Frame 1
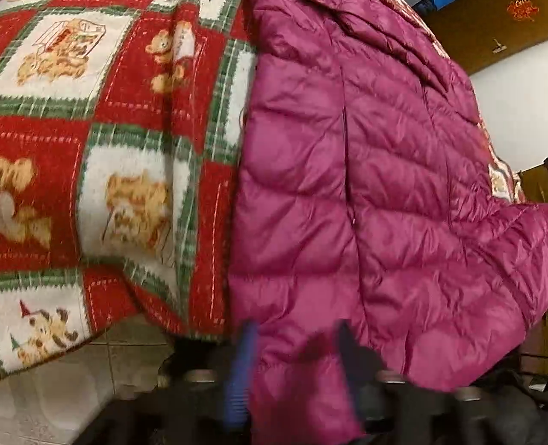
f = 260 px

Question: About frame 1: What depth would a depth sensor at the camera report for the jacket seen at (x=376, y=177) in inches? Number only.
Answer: 6.6

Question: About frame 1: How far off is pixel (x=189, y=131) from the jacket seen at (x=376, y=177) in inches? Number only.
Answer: 4.8

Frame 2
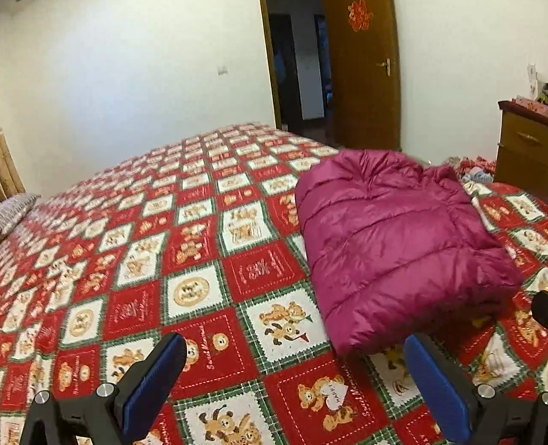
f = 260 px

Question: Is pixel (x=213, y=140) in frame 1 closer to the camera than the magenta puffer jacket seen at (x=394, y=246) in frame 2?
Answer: Yes

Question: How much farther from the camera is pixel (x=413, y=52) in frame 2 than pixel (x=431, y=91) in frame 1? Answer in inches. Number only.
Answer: 54.0

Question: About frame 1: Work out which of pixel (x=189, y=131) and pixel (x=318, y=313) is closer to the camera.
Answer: pixel (x=189, y=131)

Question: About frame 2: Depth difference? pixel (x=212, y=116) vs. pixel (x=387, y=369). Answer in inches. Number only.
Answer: 80.7

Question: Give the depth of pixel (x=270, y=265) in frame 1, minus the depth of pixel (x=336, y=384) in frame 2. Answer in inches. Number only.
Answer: -3.0

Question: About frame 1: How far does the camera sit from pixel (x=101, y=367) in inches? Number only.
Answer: 21.7

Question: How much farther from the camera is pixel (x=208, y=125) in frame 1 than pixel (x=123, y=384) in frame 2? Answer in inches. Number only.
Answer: 2.6

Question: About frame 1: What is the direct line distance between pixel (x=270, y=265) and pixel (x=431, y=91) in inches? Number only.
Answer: 11.7

